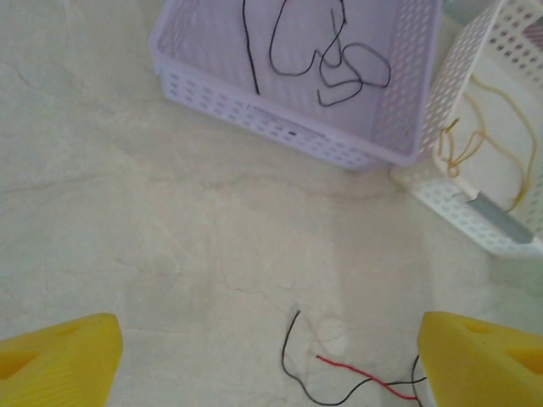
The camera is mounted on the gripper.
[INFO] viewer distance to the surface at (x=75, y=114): 0.305 metres
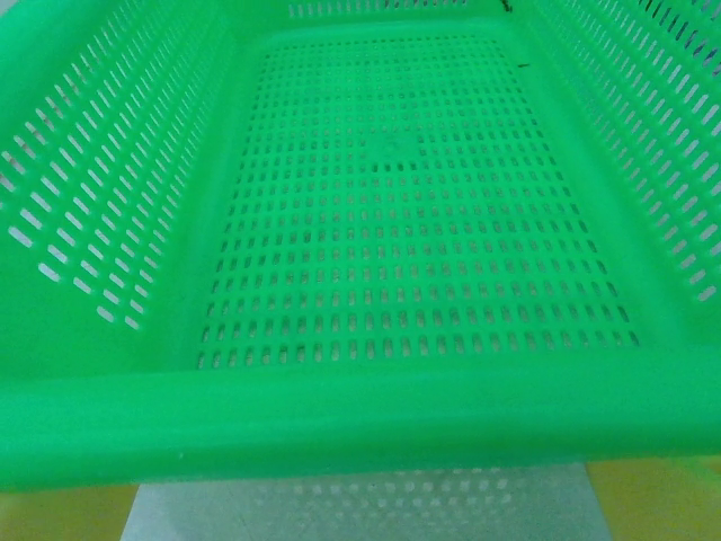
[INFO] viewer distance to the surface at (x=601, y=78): 0.230 metres
